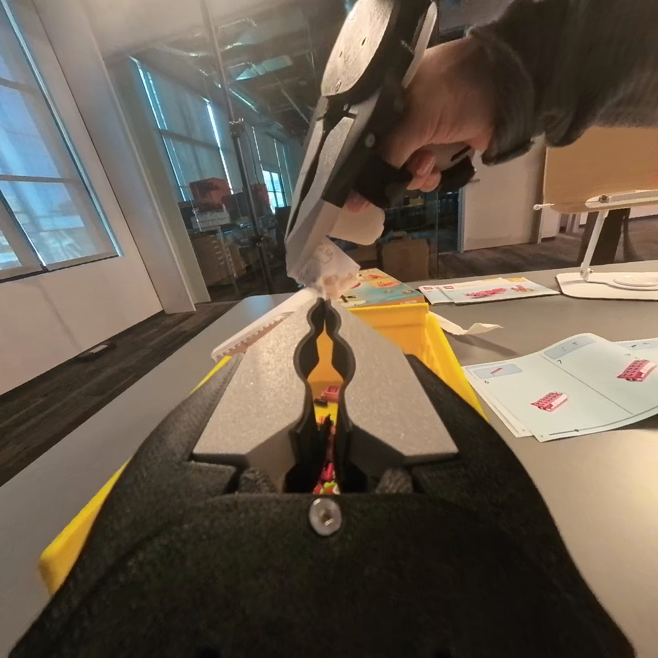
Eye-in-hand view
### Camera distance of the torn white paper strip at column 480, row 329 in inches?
16.0 inches

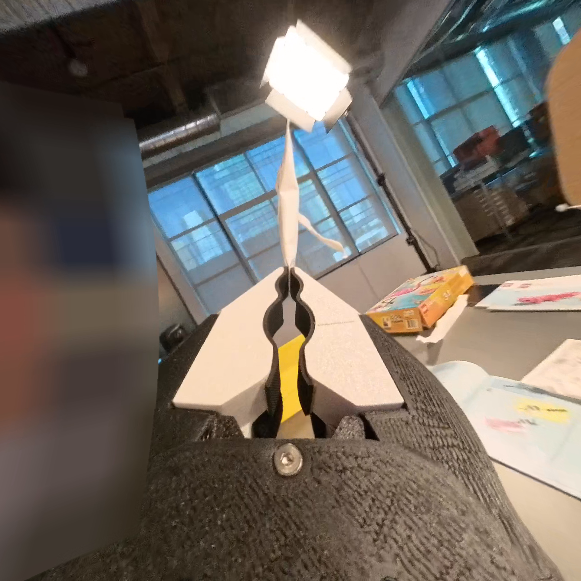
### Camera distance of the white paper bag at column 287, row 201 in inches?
5.1 inches

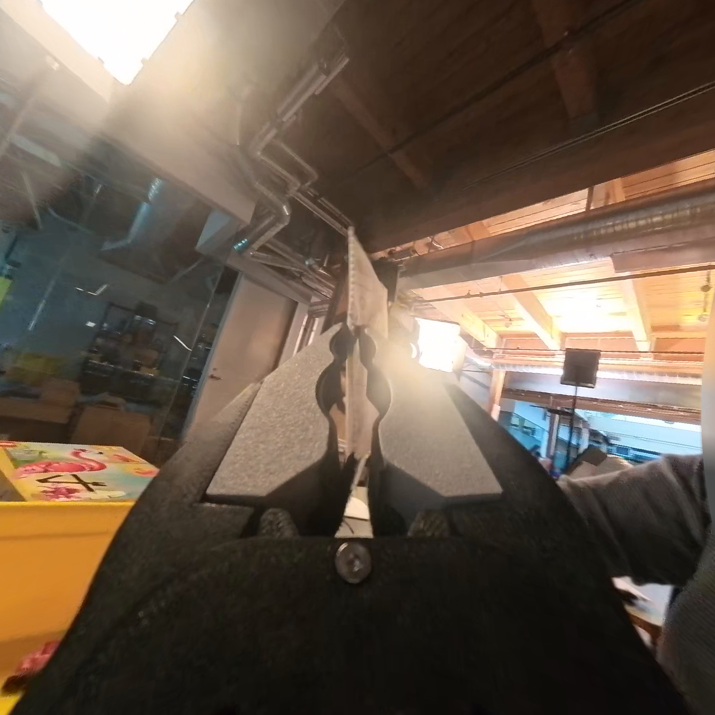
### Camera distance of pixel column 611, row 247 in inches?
89.4 inches

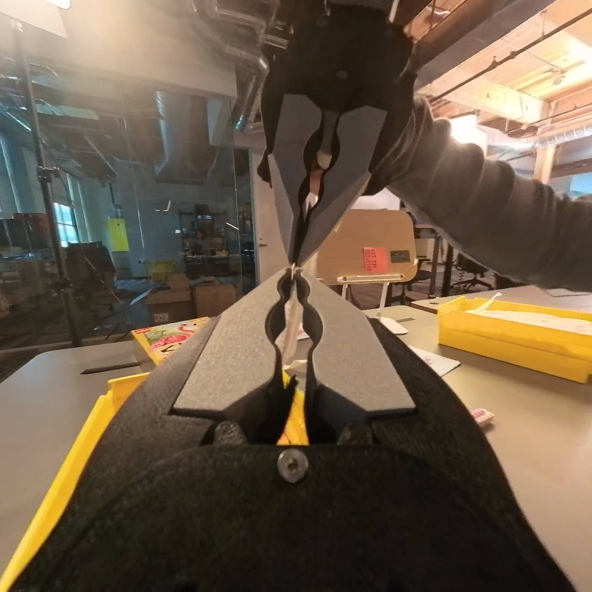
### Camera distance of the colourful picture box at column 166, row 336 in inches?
22.1 inches

